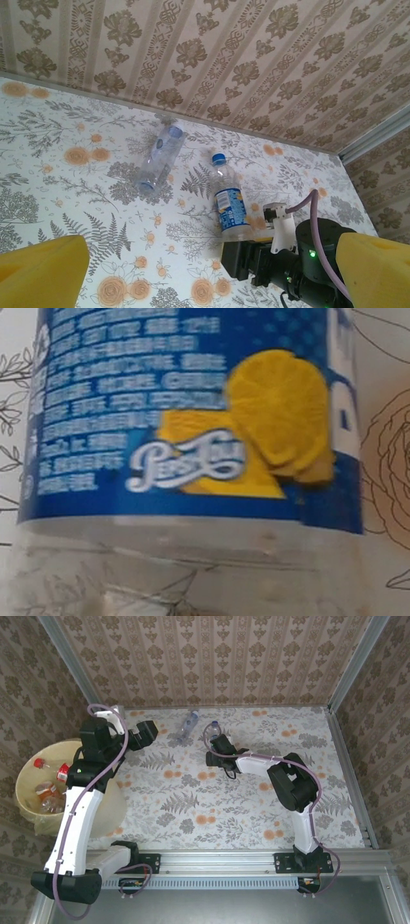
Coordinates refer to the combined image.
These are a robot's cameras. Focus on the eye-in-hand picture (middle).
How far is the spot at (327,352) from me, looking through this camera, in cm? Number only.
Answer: 7.6
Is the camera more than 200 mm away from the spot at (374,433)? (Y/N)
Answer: N
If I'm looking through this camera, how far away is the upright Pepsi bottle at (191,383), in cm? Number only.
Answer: 6.9
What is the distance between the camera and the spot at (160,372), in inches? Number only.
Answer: 2.7
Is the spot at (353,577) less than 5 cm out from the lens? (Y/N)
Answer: N
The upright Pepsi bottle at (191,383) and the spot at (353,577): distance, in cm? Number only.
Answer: 6.8
